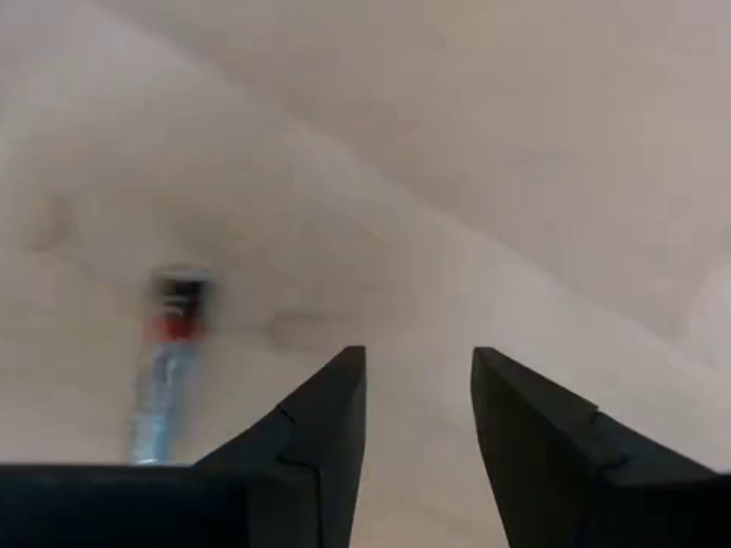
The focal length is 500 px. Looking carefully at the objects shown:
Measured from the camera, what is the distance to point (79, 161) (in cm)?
9.3

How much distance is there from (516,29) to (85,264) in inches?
4.01

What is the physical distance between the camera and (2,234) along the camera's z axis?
9.3 centimetres

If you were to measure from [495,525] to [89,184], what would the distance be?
0.135m

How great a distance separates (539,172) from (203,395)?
0.093m

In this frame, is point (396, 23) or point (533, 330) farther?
point (533, 330)

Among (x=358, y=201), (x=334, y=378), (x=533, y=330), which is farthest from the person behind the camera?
(x=533, y=330)

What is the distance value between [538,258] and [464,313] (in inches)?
0.91

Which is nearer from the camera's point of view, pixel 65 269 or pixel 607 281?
pixel 65 269

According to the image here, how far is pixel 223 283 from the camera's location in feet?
0.345

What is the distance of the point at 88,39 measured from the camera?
3.49 inches

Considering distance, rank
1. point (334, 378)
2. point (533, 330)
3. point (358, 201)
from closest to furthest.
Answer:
point (334, 378) < point (358, 201) < point (533, 330)

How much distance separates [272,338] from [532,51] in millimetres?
86

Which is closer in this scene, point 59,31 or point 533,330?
point 59,31

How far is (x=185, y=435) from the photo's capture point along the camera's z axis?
111mm

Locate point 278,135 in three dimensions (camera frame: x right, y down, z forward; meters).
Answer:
(-0.017, -0.028, 0.101)

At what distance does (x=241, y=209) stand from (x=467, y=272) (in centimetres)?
5.4

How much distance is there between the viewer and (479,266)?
11.9cm

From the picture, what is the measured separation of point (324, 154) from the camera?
0.340 feet

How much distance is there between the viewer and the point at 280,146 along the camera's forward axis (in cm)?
10.1

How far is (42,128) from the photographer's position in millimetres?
90

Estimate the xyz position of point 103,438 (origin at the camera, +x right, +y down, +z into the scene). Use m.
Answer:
(-0.056, 0.035, 0.107)

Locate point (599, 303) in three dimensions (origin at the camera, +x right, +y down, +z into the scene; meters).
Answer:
(0.063, 0.008, 0.131)
